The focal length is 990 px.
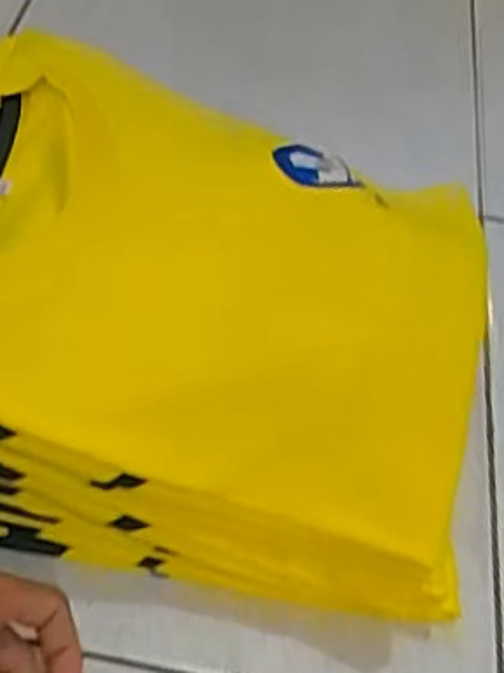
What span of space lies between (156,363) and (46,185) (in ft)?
0.384

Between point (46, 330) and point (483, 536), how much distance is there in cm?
25.9

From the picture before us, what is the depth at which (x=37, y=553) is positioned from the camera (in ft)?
1.682

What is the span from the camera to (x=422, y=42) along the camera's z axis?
1.070m

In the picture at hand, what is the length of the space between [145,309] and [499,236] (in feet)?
1.151

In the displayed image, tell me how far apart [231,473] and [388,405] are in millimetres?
91

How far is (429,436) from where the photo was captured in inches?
19.75

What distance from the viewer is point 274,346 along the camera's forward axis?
48.9 centimetres

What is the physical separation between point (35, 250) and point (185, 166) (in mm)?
107

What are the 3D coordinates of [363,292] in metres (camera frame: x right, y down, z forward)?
(0.057, -0.023, 0.519)

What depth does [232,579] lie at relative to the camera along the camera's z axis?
0.505 m

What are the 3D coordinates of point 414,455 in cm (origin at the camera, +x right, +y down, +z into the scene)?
(7.9, 5.9, 49.4)

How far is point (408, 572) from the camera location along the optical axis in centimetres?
47.7

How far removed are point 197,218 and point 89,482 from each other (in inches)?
5.78

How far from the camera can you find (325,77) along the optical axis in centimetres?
115.0

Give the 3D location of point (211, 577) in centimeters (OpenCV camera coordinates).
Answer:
(-2.1, 12.3, 50.6)

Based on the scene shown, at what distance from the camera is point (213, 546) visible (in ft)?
1.601

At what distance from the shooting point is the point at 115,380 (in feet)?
1.478
